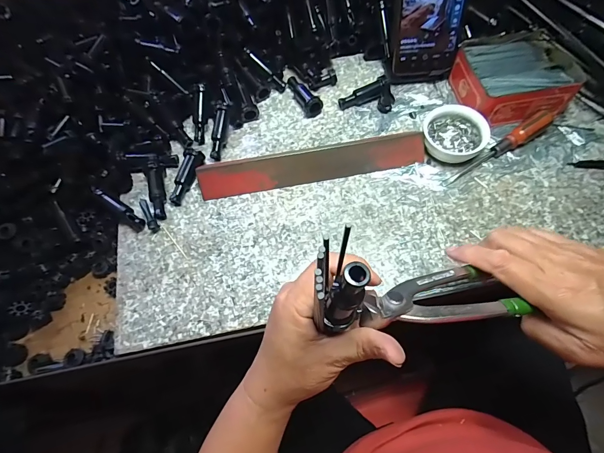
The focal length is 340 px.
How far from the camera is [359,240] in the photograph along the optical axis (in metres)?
0.360

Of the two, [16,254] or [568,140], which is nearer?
[16,254]

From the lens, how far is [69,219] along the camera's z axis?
39.0cm

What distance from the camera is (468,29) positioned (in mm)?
468

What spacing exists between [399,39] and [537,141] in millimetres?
209

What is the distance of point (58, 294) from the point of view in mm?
366

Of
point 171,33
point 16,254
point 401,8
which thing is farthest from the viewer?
point 171,33

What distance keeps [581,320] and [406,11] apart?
0.375 m

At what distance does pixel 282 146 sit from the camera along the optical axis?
16.88 inches

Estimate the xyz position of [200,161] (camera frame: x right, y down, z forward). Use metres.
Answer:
(-0.119, -0.076, 0.408)

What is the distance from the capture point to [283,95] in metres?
0.472

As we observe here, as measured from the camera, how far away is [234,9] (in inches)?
18.35

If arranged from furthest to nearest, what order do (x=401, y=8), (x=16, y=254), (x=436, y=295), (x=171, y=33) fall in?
(x=171, y=33) > (x=401, y=8) > (x=16, y=254) > (x=436, y=295)

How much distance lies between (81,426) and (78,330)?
833 mm

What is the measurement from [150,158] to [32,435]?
91.6 centimetres

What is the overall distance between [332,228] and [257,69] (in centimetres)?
25.0

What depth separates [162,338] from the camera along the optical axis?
324mm

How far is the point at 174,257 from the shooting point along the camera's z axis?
0.364 m

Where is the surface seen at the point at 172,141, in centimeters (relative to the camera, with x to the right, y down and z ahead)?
(-16.4, -10.7, 43.9)

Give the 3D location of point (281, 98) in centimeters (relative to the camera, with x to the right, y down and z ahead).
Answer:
(-2.6, -17.1, 46.9)

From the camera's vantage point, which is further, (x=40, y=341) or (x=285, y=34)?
(x=285, y=34)

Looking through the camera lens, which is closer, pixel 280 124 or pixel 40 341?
pixel 40 341

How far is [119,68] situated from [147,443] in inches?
40.74
